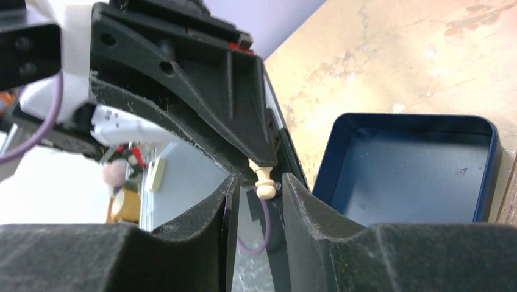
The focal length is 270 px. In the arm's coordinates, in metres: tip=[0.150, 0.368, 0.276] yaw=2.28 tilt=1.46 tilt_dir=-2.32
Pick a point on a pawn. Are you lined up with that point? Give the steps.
Pawn: pixel (266, 191)
Spot straight below the gripper: (269, 181)
Offset right in the picture ≈ -0.005 m
Offset up in the picture ≈ -0.004 m
Picture right, in the arm's axes = (cos(yaw), sin(yaw)) = (cos(2.28), sin(2.28)) = (-0.651, 0.759)
Picture up, in the arm's axes = (-sin(yaw), cos(yaw)) = (-0.759, -0.651)
Move = offset right × picture right + offset up × picture up = -0.005 × (-0.651, 0.759) + (-0.004) × (-0.759, -0.651) = (0.006, -0.001) m
Target = tip + move = (0.150, 0.368) + (0.006, -0.001) = (0.156, 0.367) m
Length of the move = √(0.006² + (-0.001)²) = 0.006 m
Lined up (within 0.02 m)? 0.006 < 0.02, so yes
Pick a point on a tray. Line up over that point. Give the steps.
Tray: pixel (410, 166)
Spot straight below the gripper: (269, 181)
Offset right in the picture ≈ 0.021 m
Offset up in the picture ≈ 0.090 m
Picture right, in the arm's axes = (cos(yaw), sin(yaw)) = (cos(2.28), sin(2.28)) = (-0.651, 0.759)
Picture up, in the arm's axes = (-sin(yaw), cos(yaw)) = (-0.759, -0.651)
Move = offset right × picture right + offset up × picture up = 0.021 × (-0.651, 0.759) + 0.090 × (-0.759, -0.651) = (-0.082, -0.043) m
Target = tip + move = (0.150, 0.368) + (-0.082, -0.043) = (0.068, 0.325) m
Length of the move = √((-0.082)² + (-0.043)²) = 0.093 m
Lined up before the move (within 0.02 m)? 0.093 ≥ 0.02, so no
